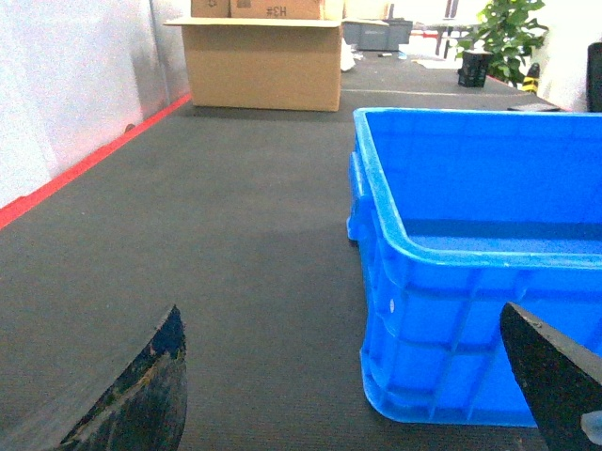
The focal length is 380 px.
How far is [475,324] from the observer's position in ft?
0.808

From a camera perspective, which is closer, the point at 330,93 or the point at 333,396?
the point at 333,396

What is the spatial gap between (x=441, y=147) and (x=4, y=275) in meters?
0.578

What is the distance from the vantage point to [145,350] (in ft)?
0.274

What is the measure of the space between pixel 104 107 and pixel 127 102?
10.5cm

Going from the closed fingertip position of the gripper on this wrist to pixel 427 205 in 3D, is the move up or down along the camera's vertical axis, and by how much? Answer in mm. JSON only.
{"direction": "up", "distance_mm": 65}

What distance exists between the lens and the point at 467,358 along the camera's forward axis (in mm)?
265

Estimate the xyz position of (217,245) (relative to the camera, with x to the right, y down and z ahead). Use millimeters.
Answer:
(-129, 16, 528)

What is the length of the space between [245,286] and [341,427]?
7.98 inches

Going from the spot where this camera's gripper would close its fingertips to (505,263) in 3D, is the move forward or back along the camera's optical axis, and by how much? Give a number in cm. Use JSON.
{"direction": "forward", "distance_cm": 11.0}

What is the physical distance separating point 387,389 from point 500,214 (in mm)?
372

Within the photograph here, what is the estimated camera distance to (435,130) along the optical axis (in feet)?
1.617

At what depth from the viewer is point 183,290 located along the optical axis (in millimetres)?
444

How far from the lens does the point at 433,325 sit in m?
0.250

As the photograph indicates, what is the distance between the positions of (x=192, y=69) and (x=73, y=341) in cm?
97.0

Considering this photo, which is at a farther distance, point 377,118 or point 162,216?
point 162,216

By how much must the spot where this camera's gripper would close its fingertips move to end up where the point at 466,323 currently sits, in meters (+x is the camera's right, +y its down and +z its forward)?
(0.092, 0.035, 0.145)

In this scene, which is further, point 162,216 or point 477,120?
point 162,216

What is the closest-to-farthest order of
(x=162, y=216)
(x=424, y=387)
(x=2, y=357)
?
(x=424, y=387), (x=2, y=357), (x=162, y=216)

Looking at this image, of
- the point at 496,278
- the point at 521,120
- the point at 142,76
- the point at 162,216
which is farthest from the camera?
the point at 142,76

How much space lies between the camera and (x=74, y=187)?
27.34 inches

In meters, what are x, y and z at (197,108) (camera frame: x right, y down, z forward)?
(-0.358, -0.398, 1.196)

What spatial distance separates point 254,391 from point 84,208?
0.475 meters

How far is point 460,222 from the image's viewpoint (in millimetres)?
556

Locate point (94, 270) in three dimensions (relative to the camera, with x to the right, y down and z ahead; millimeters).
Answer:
(-273, 45, 479)

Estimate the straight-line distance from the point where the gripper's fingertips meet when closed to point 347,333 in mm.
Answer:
302

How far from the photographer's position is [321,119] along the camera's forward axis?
1.100 meters
